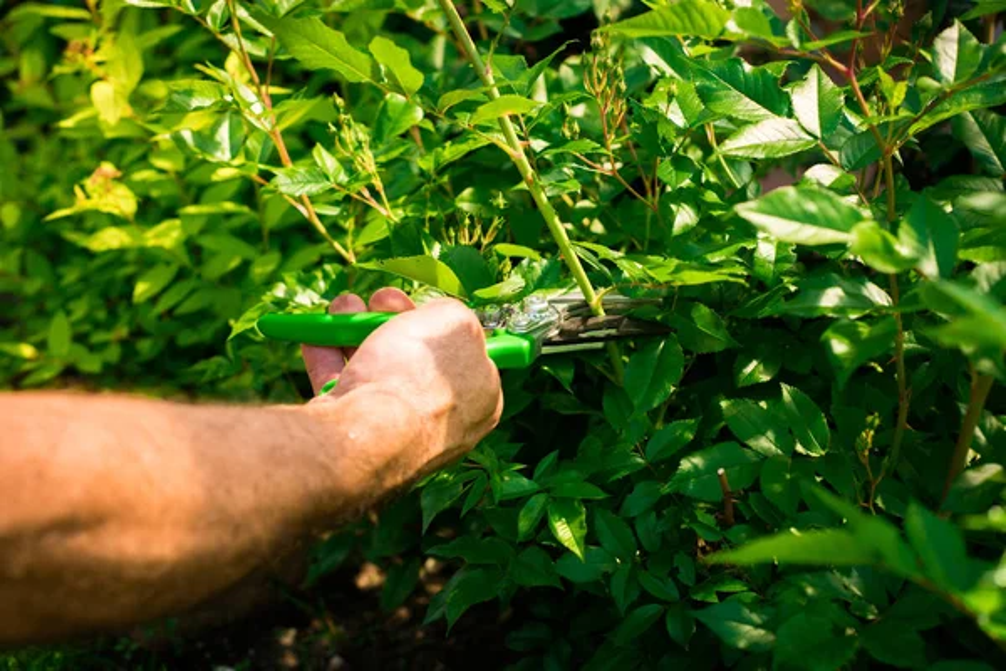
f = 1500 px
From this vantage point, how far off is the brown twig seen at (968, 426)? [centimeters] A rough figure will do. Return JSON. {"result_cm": 69}
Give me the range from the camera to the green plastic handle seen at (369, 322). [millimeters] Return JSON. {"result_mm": 784}
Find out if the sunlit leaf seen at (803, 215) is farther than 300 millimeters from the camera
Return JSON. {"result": true}
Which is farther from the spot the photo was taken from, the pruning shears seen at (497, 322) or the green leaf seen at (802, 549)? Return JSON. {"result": "pruning shears"}
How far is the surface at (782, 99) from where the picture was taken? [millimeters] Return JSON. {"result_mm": 744}
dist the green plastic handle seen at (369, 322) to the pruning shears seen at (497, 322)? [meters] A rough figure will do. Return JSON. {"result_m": 0.07}
